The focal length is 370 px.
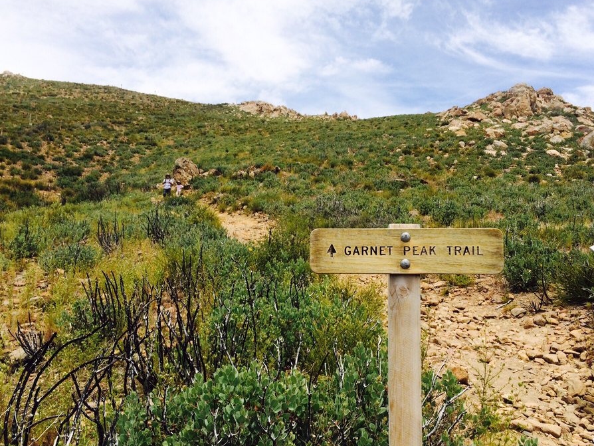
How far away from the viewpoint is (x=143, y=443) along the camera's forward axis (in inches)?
85.7

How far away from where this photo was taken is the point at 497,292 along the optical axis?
5591 mm

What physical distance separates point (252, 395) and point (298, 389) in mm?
274

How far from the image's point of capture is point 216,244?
6.52m

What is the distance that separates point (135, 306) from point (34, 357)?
1.24 m

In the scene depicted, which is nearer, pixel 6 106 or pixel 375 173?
pixel 375 173

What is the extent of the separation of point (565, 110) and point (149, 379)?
133ft

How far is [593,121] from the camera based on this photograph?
2913 cm

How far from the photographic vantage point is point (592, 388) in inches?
136

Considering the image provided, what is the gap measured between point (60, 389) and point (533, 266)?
5977 mm

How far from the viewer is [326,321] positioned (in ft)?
12.2

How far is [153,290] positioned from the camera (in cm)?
404

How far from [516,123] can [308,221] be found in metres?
26.5

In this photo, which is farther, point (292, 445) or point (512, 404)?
point (512, 404)

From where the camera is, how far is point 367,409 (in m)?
2.30

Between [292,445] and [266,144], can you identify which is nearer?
[292,445]

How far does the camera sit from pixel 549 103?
116 feet

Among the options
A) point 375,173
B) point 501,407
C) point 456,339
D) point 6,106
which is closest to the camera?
point 501,407

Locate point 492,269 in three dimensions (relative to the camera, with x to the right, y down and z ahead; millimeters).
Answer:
(1099, 261, 2051)

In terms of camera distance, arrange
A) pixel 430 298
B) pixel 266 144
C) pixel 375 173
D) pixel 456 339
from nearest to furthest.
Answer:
pixel 456 339
pixel 430 298
pixel 375 173
pixel 266 144

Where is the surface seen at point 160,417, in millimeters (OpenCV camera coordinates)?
(-841, 1200, 2322)

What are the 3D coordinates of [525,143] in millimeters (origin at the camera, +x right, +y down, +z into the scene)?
(14017, -4874, 22409)

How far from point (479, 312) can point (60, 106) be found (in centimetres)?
4250
